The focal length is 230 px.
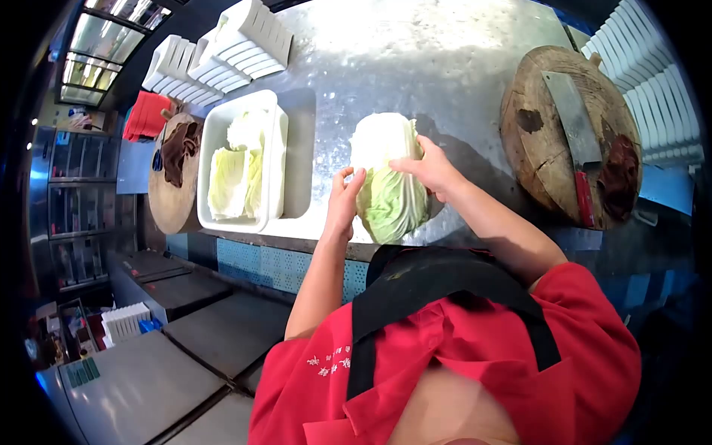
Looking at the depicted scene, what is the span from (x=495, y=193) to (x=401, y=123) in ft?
0.83

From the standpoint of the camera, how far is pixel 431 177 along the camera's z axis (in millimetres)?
318

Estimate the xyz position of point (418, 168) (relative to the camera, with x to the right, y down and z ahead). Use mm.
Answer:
(93, -81, 332)

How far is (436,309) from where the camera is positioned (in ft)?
0.69

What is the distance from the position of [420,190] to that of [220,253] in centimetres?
176.6

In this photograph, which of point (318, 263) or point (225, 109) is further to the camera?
point (225, 109)

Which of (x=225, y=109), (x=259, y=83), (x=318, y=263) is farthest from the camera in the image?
(x=259, y=83)

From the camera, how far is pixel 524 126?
0.30 meters

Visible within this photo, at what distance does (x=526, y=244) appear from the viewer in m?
0.25

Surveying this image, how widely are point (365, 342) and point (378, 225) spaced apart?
0.22m

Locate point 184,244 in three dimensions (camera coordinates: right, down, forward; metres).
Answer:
(-1.661, 0.219, 1.782)

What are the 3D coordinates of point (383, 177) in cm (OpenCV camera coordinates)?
(4.6, -7.4, 37.4)

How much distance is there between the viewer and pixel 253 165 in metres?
0.52

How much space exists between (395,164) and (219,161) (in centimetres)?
40.8

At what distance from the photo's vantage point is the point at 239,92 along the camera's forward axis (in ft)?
2.00

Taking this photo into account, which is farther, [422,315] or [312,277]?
[312,277]

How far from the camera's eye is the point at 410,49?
0.44 meters

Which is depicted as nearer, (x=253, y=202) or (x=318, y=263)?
(x=318, y=263)

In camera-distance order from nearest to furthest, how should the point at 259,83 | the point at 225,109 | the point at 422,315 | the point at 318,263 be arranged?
the point at 422,315
the point at 318,263
the point at 225,109
the point at 259,83

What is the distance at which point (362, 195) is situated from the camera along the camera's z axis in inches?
15.38

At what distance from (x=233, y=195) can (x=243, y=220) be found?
70 millimetres

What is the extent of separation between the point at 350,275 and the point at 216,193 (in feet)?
3.26

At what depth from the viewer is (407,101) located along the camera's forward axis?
0.46 meters
